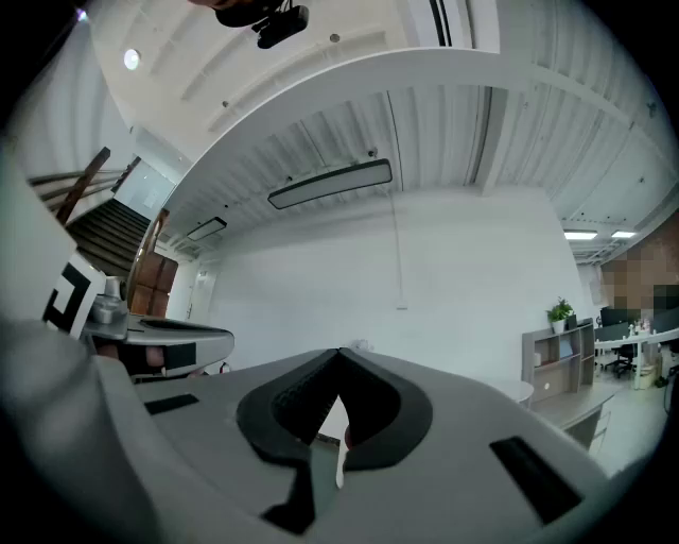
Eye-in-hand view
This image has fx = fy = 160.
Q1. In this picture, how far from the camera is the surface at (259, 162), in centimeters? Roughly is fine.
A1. Approximately 139 cm

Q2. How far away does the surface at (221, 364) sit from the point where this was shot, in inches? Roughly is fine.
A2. Approximately 70 in

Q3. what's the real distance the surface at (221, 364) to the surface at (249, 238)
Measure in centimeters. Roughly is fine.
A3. Approximately 200 cm

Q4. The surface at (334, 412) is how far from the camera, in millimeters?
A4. Approximately 1122 mm

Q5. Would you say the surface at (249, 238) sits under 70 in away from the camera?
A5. No

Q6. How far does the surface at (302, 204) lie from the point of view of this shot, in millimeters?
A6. Approximately 2003 mm

